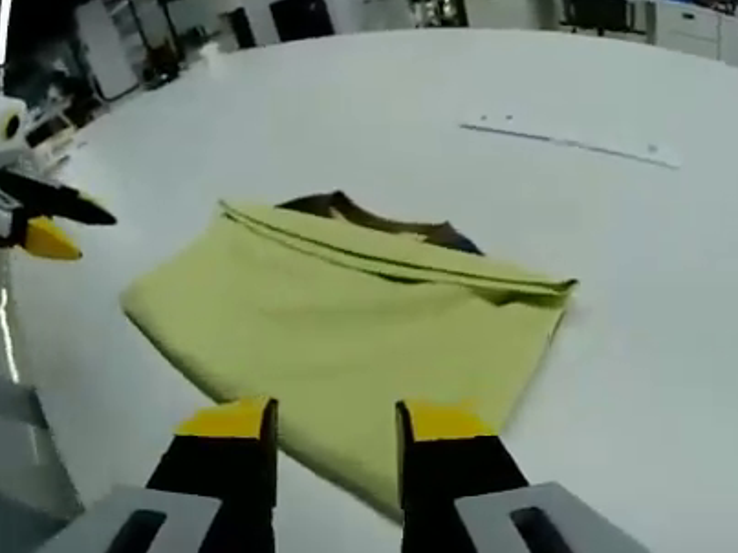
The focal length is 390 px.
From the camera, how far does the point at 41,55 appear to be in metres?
3.334

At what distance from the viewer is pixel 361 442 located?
216mm

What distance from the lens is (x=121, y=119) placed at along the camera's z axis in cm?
108.1

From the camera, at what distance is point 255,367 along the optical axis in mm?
269

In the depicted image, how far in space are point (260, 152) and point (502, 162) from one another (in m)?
0.350

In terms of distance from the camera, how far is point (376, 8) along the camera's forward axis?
249.5cm

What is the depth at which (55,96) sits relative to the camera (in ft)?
12.204

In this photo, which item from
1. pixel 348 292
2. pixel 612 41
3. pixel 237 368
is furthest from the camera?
pixel 612 41

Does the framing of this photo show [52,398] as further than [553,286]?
Yes

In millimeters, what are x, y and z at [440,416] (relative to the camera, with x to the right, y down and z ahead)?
(19, 38, 99)

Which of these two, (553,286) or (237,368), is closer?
(553,286)

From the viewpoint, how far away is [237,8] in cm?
283.4

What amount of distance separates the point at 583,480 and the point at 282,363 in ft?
0.690

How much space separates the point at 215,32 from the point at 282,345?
19.017 feet

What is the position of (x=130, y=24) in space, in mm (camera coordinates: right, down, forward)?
(-3624, -3796, 4187)

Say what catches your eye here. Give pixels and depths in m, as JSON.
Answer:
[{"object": "thin pale strip", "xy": [564, 140], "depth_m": 0.403}, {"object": "garment", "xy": [345, 314], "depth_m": 0.284}]

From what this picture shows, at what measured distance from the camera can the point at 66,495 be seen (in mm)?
201

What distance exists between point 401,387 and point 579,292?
5.80 inches
